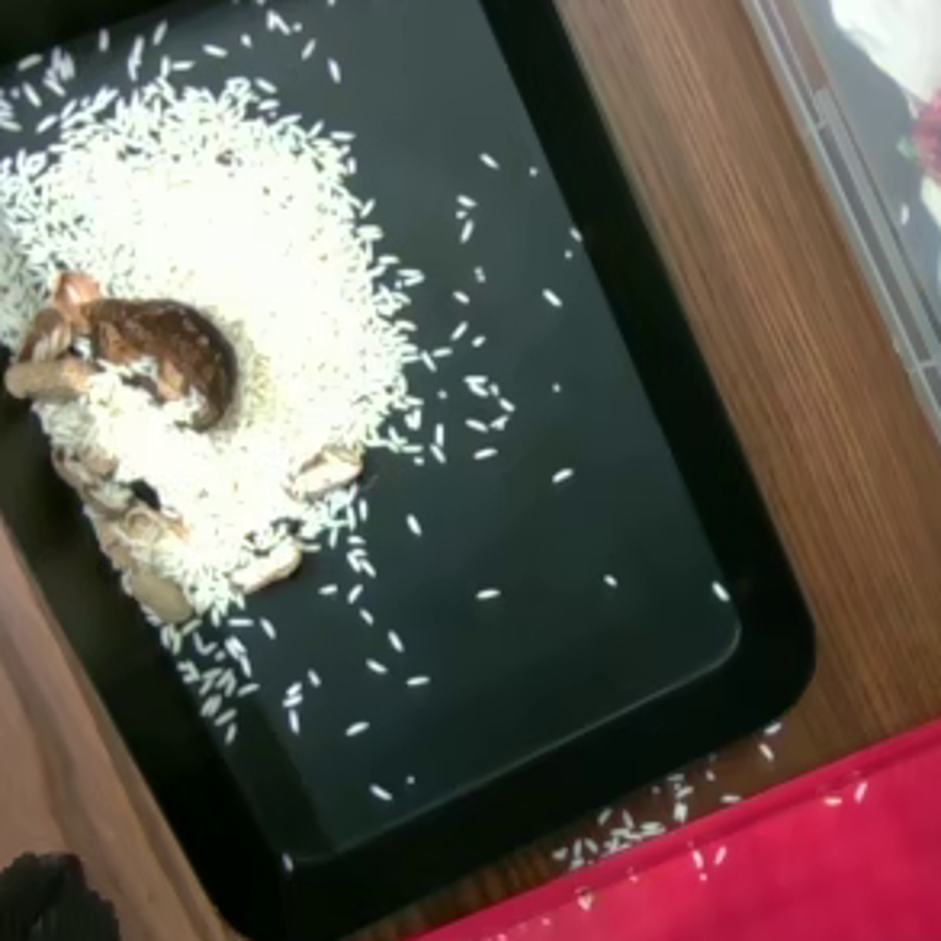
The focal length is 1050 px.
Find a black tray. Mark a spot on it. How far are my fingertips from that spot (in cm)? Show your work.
Where the fingertips would meet: at (600, 910), depth: about 9.5 cm
Black tray: at (598, 682), depth: about 34.0 cm
Ahead = object depth - fingertip depth = 34.0 - 9.5 = 24.5 cm
Right of the fingertips: about -0.3 cm
Down from the fingertips: about 1.2 cm
Distance = sqrt(ahead^2 + right^2 + down^2) = sqrt(24.5^2 + (-0.3)^2 + 1.2^2) = 24.5 cm
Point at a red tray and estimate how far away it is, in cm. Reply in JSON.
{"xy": [920, 862], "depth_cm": 36.8}
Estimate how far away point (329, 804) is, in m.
0.326
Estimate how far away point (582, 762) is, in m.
0.332
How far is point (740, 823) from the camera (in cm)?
35.4
